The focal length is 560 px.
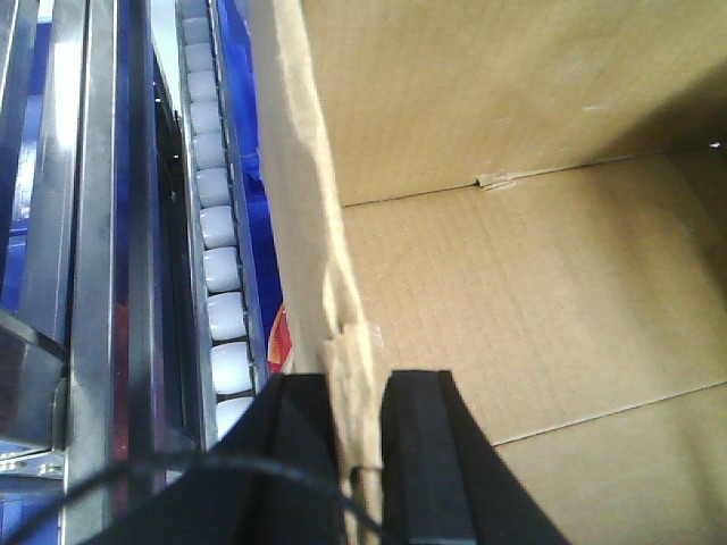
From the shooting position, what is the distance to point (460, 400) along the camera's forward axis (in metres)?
0.10

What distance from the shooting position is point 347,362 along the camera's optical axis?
0.303 feet

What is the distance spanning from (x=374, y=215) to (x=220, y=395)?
14.8 centimetres

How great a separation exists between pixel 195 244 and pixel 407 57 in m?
0.22

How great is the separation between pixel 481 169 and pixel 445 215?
0.03 metres

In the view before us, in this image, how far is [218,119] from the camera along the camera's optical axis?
46.5 centimetres

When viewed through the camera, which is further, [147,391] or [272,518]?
[147,391]

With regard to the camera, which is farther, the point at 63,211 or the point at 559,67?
the point at 63,211

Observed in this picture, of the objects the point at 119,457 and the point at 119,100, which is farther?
the point at 119,100

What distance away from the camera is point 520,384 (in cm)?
30.7

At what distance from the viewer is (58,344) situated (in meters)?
0.31

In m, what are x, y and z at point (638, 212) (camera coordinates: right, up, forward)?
(0.185, 0.023, 0.362)

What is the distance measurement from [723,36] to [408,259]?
0.19 meters

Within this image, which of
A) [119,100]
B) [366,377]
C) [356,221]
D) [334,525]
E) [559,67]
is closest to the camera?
[334,525]

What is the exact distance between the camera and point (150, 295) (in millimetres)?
373

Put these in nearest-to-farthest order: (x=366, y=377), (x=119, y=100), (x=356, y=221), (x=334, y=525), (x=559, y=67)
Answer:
(x=334, y=525) → (x=366, y=377) → (x=559, y=67) → (x=356, y=221) → (x=119, y=100)

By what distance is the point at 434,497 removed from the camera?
75 mm

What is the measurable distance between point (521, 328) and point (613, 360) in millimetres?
53

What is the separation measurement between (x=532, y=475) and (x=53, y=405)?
249mm

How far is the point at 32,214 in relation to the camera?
0.36 metres

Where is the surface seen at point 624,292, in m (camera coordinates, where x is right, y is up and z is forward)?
(0.163, -0.025, 0.336)

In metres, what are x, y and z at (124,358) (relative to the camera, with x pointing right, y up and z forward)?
(-0.133, -0.065, 0.337)

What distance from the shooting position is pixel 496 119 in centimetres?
30.0
